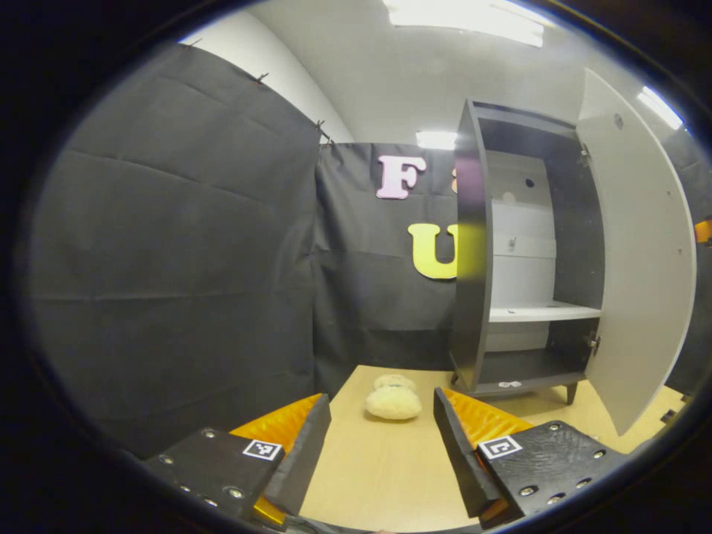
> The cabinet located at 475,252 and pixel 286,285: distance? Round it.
85 centimetres.
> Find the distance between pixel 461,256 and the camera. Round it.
74 centimetres.
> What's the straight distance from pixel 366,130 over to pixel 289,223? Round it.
283 centimetres.
